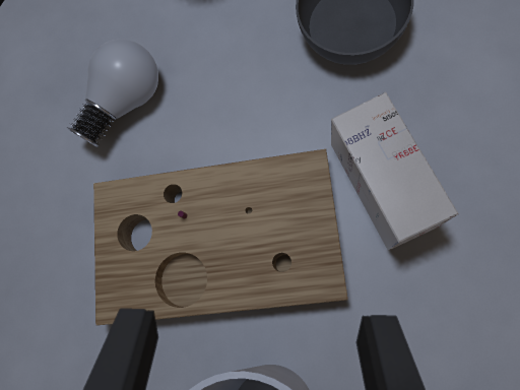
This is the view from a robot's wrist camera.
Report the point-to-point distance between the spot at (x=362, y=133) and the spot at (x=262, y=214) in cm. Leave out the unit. 8.3
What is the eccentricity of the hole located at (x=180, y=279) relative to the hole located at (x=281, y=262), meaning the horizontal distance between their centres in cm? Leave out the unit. 6.8
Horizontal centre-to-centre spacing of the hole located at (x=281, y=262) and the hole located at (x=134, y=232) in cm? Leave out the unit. 10.5
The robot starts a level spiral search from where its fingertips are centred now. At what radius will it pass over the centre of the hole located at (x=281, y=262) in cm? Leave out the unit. 3.0
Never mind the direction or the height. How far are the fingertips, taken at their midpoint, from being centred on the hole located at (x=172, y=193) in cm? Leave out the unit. 11.8
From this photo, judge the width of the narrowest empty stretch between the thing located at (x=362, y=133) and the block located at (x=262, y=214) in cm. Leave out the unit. 0.7
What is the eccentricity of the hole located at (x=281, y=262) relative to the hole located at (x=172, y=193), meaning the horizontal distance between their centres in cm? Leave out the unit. 9.0
